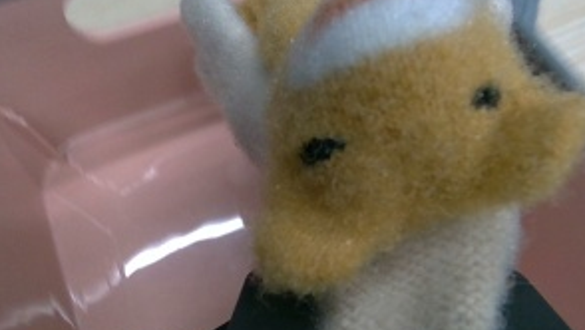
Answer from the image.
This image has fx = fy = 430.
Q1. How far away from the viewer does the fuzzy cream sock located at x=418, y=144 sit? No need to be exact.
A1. about 6 centimetres

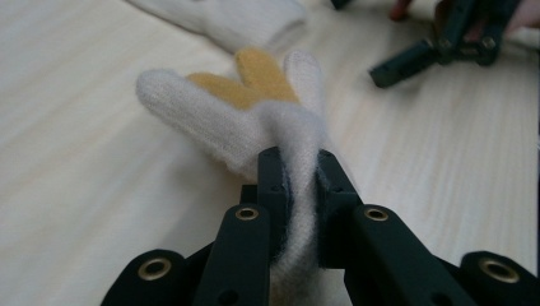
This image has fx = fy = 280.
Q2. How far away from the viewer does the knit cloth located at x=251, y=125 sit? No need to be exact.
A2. about 12 centimetres

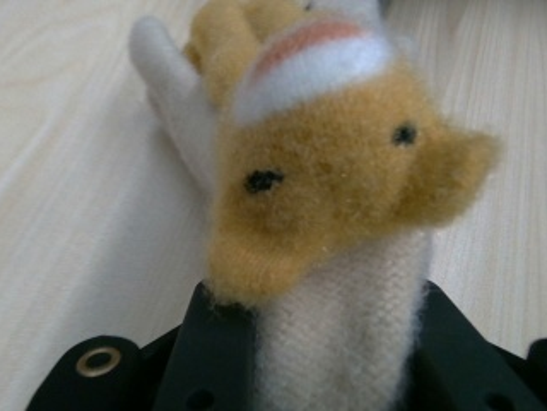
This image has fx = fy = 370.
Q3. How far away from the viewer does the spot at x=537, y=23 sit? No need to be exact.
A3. about 23 centimetres

